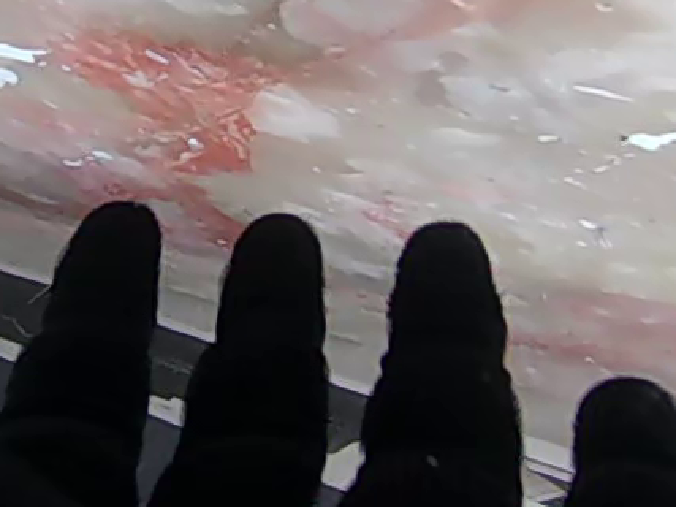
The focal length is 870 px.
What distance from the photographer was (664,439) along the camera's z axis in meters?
0.139

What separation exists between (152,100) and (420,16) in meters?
0.114

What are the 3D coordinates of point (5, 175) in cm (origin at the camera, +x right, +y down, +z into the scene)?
(-16.6, -3.8, 41.1)

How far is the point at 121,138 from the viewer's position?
319 mm

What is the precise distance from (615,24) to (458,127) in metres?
0.065

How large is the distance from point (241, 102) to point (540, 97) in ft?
0.295

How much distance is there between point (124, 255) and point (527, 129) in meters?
0.131

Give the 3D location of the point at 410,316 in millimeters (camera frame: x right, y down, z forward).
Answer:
(10, 9, 141)

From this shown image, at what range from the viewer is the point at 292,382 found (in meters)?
0.136

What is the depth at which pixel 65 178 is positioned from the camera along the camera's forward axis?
1.279 ft

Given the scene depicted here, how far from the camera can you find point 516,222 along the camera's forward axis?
0.294 metres

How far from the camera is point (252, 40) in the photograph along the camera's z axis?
222 millimetres

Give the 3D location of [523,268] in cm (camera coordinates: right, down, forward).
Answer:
(6.5, 0.4, 33.7)

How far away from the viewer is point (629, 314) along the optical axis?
13.88 inches

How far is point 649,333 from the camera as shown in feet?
1.212

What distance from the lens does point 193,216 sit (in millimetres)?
389
